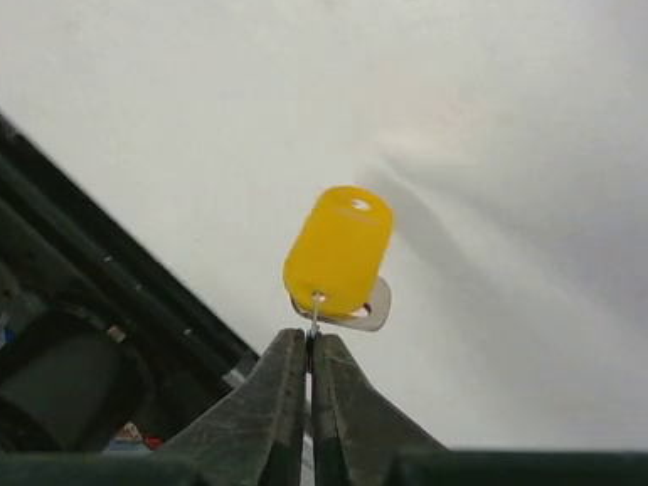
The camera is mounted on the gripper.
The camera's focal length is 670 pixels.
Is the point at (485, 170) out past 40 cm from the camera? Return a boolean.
False
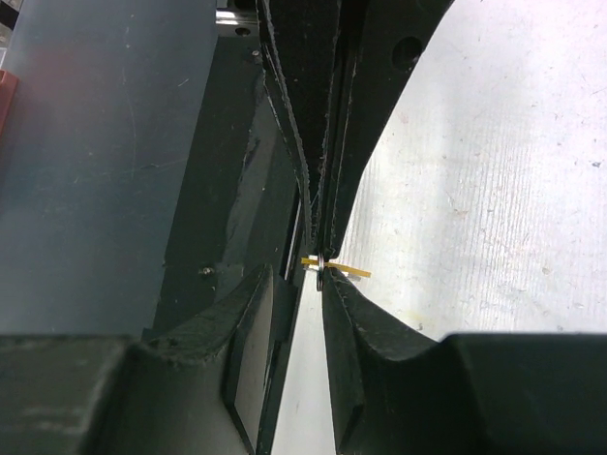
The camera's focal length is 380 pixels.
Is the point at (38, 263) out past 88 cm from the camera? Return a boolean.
False
